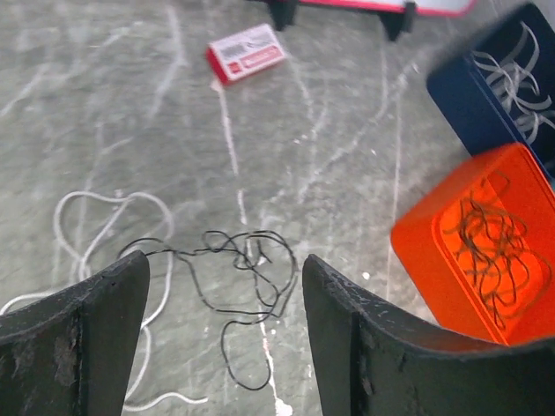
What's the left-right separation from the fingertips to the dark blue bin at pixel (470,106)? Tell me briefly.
10.4 inches right, more or less.
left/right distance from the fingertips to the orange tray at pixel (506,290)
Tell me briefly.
Close to 12.3 inches right.
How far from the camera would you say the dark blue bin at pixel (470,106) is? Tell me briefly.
16.8 inches, roughly.
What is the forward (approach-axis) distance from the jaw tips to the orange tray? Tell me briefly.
5.0 inches ahead.
